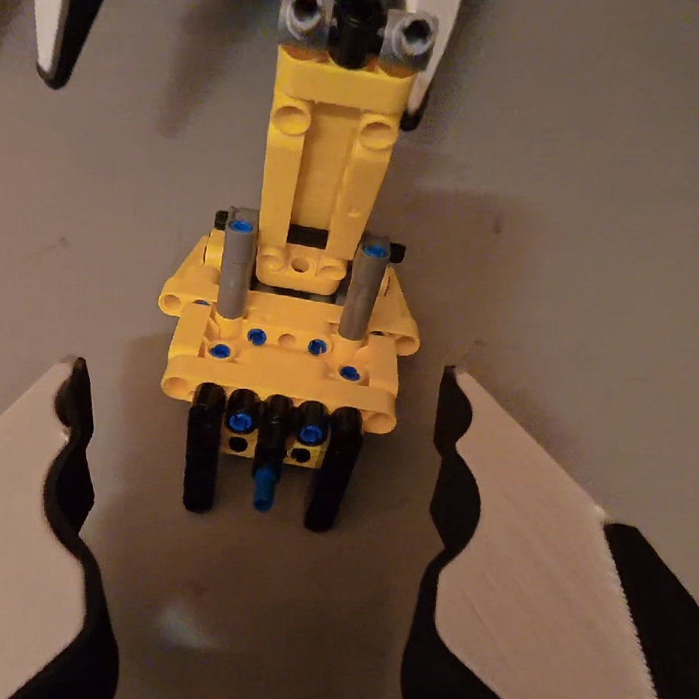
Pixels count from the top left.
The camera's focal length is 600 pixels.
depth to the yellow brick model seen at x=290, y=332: 14.9cm.
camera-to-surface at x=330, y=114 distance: 12.0cm.
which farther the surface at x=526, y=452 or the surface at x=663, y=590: The surface at x=526, y=452.
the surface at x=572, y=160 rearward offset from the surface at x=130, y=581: 10.9cm.
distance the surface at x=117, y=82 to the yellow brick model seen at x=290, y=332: 13.7cm.
